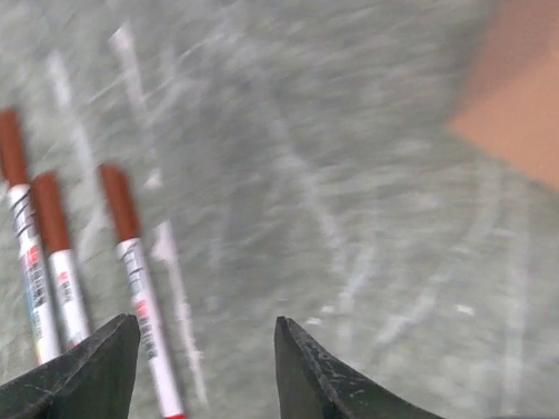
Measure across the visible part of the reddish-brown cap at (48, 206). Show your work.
Actual span ≈ 4.0 cm
Edges: (42, 173), (57, 250)
Span in pixels = √((57 − 42)² + (250 − 173)²) = 78 px
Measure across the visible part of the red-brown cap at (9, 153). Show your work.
Actual span ≈ 4.0 cm
Edges: (2, 109), (15, 185)
Span in pixels = √((15 − 2)² + (185 − 109)²) = 77 px
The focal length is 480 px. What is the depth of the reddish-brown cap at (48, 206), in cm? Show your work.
Depth = focal length × actual span / span in pixels = 480 × 4.0 / 78 = 24.6 cm
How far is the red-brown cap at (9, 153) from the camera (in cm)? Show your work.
Depth = focal length × actual span / span in pixels = 480 × 4.0 / 77 = 24.9 cm
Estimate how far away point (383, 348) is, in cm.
27.1
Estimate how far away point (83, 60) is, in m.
0.266
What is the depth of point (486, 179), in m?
0.293
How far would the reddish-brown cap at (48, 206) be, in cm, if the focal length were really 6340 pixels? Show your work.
Depth = focal length × actual span / span in pixels = 6340 × 4.0 / 78 = 325.1 cm
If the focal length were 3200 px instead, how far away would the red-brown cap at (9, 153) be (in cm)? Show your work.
Depth = focal length × actual span / span in pixels = 3200 × 4.0 / 77 = 166.2 cm
